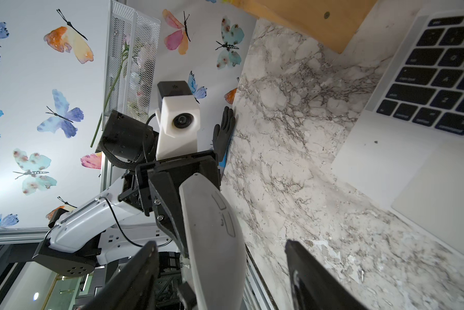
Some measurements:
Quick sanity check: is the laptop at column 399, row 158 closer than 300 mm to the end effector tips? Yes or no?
yes
